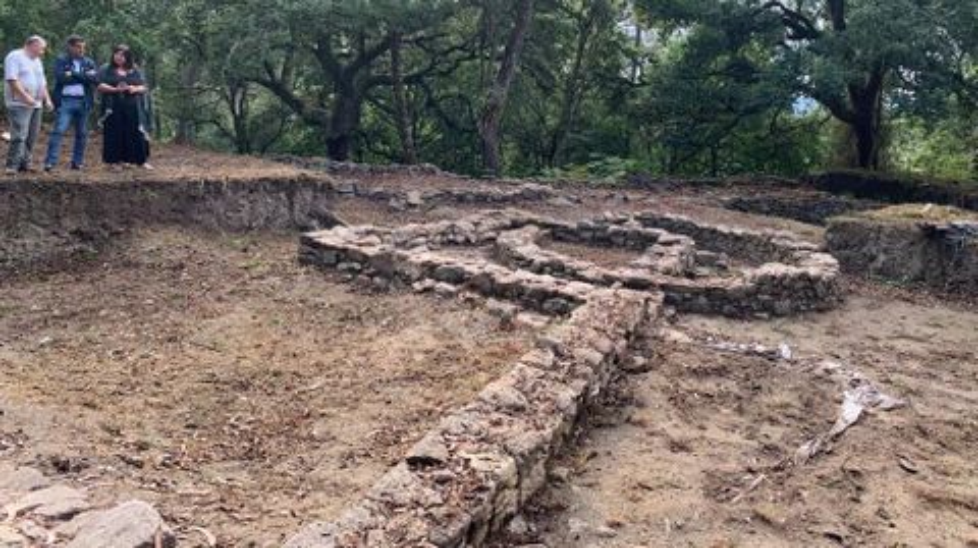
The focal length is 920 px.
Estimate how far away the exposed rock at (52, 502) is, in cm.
420.7
